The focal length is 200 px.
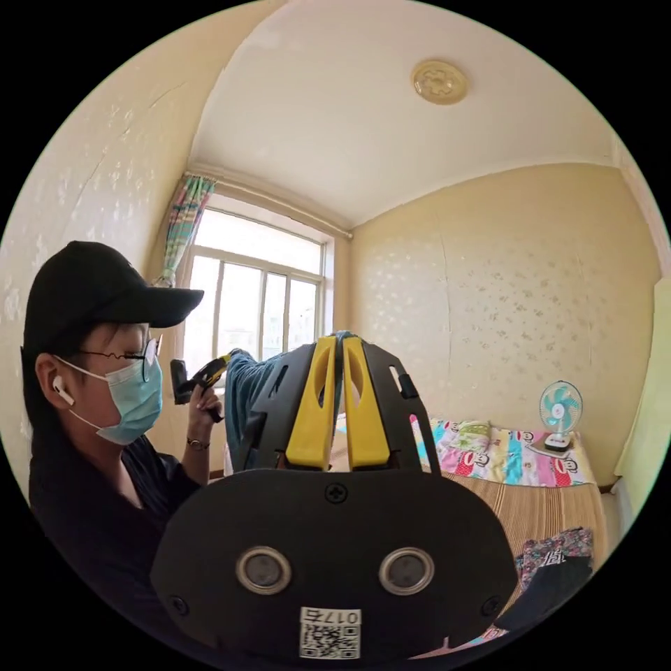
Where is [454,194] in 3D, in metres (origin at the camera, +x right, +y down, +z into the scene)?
(1.355, -1.697, 1.620)

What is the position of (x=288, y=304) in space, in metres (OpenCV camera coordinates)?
(-0.628, -0.512, 2.505)

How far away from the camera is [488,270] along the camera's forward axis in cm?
146.6

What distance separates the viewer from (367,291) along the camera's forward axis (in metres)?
2.603

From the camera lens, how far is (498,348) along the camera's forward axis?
55.95 inches

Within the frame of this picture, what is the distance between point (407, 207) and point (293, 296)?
1.938 m

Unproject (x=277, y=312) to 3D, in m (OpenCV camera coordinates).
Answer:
(-0.741, -0.389, 2.418)

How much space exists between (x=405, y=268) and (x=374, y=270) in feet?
1.552

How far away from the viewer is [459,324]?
5.617 ft

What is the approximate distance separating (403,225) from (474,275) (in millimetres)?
1132

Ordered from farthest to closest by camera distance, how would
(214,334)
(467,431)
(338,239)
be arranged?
(338,239), (214,334), (467,431)

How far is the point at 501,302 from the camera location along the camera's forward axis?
139.3cm

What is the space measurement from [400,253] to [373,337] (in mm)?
1116

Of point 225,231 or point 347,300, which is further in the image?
point 347,300

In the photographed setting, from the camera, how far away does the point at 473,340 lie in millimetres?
1603

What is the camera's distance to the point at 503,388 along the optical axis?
1360 mm

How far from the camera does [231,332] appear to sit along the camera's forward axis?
2.033 metres

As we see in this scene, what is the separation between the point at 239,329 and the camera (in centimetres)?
209.2

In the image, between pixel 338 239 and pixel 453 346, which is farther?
pixel 338 239

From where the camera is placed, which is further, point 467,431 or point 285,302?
point 285,302

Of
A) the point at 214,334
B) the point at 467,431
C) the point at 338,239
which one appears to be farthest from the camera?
the point at 338,239

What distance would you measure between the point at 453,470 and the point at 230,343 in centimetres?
233.3

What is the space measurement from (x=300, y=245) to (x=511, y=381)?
3.059 m
